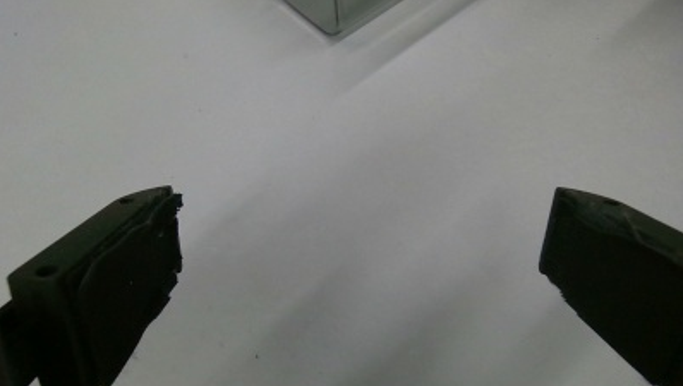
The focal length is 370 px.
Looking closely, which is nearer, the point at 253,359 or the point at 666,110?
the point at 253,359

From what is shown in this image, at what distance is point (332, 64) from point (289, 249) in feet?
0.303

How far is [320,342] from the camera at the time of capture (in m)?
0.123

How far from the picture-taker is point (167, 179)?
0.156m

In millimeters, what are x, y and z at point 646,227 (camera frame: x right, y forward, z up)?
(57, 70, -6)

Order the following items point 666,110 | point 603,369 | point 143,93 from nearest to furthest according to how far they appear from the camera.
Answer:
point 603,369
point 666,110
point 143,93

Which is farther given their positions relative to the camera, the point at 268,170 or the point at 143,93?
the point at 143,93

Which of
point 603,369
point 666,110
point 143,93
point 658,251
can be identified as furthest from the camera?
point 143,93

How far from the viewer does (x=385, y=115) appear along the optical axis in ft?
0.533

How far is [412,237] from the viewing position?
0.138 m

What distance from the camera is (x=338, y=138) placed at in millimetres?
159

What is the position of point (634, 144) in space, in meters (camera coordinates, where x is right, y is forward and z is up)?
(0.115, 0.148, 0.019)

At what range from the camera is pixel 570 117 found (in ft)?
0.511

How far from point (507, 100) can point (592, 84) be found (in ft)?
0.124

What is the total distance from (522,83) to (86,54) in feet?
0.717

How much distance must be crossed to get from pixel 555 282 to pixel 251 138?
0.125 metres

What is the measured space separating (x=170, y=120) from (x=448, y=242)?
0.133 m

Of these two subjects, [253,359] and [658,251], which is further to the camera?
[253,359]

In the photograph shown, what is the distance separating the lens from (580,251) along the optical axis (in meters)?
0.080

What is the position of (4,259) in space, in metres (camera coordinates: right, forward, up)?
(-0.135, 0.144, -0.027)

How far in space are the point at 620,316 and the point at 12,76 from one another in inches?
10.62

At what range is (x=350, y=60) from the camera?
178mm

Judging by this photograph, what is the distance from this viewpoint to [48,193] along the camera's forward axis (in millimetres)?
157
